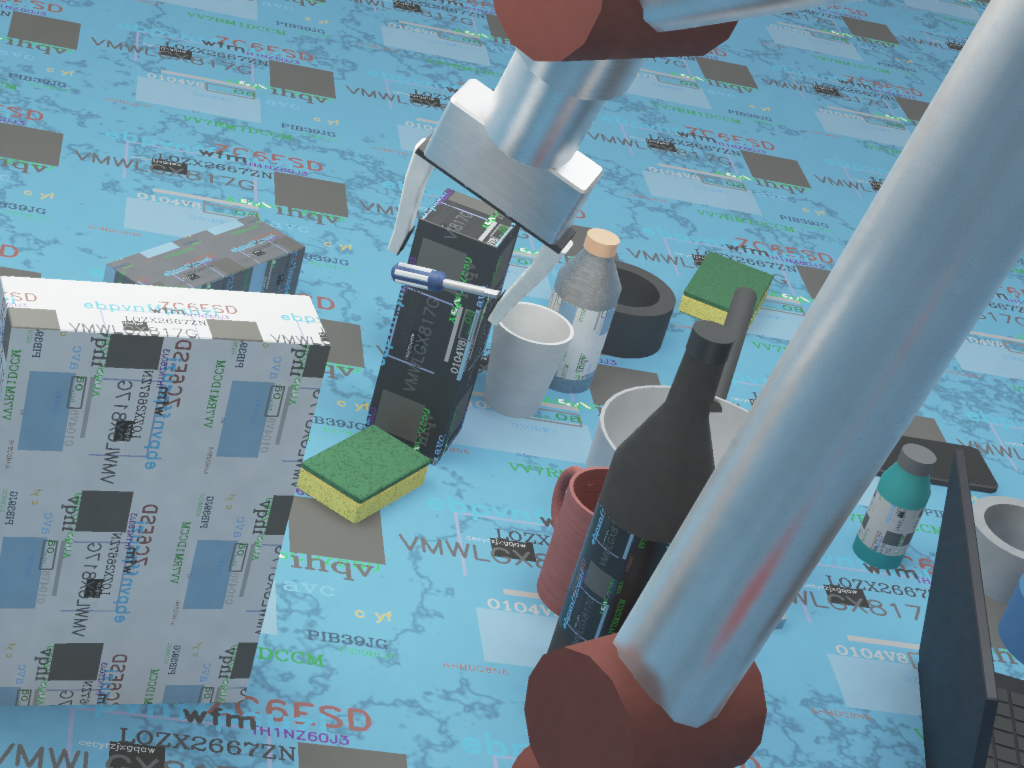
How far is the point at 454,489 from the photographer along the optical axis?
169.1 centimetres

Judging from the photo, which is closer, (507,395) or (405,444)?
(405,444)

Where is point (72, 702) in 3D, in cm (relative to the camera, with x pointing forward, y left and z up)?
(135.2, 29.1, -21.1)

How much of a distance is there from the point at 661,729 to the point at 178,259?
0.703 metres

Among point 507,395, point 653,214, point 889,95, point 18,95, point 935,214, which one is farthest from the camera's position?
point 889,95

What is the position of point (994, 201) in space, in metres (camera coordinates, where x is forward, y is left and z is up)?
(1.019, -0.241, 0.091)

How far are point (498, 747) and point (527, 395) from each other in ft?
1.457

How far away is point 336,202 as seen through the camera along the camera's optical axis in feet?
6.842

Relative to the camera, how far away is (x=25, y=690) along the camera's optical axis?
1.334 m

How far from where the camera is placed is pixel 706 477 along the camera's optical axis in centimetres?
141.6

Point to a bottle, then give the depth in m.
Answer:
(586, 308), 1.828 m

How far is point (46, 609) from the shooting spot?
1302 mm

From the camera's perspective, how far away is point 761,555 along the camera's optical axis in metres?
1.177

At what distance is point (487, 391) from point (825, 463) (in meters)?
0.713

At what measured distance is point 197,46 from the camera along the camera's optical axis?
7.652ft

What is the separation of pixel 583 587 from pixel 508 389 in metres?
0.362

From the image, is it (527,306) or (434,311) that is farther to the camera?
(527,306)

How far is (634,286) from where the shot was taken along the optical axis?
6.617ft
